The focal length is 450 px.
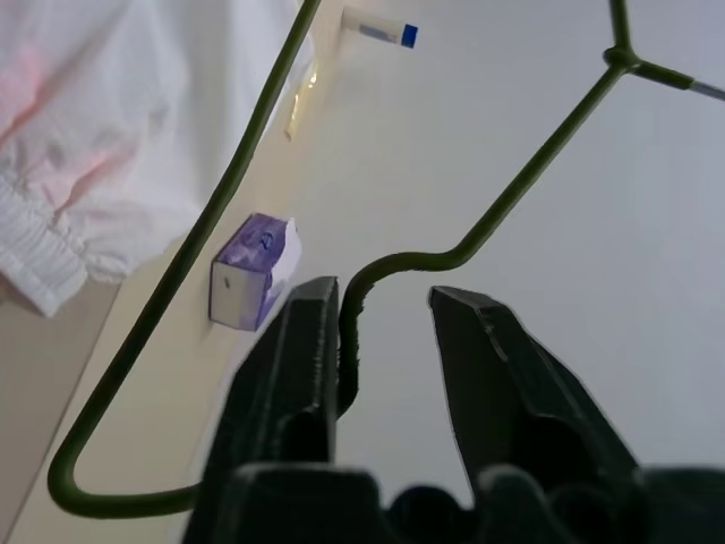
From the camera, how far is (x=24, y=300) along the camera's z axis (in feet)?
0.690

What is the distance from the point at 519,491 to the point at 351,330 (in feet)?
0.167

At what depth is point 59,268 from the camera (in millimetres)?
192

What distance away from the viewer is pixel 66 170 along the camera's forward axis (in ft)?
0.611

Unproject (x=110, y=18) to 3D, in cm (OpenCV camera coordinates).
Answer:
(-10.7, -11.0, 19.1)

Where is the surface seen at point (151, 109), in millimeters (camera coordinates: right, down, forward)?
(-109, -85, 233)

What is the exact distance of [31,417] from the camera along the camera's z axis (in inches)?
9.59

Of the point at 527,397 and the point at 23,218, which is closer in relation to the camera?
the point at 527,397

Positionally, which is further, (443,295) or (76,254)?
(76,254)

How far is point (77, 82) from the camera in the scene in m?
0.182

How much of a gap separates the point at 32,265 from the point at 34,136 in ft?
0.169

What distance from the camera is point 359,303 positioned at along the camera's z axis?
102 millimetres

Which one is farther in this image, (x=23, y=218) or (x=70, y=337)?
(x=70, y=337)

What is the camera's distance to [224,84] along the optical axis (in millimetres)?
276

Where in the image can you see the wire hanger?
(500, 220)

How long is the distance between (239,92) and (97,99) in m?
0.113

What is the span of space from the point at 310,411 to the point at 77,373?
27.4 centimetres

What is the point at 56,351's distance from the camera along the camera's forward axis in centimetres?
24.6
